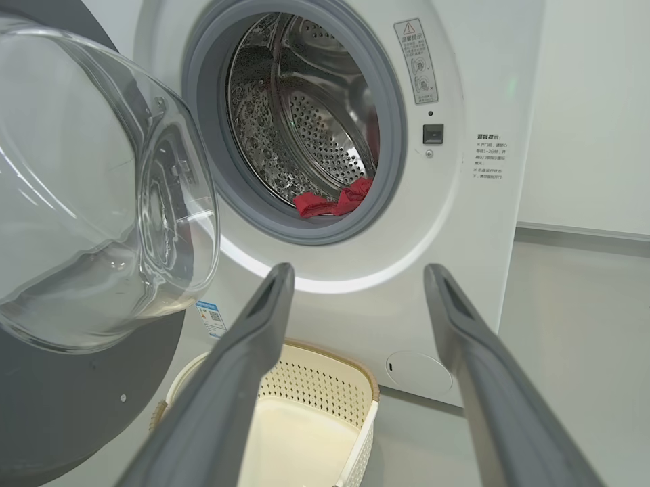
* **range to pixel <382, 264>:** 45 centimetres
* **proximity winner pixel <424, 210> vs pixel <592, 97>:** pixel <424, 210>
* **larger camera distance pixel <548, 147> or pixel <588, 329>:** pixel <548, 147>
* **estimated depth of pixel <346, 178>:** 80 centimetres
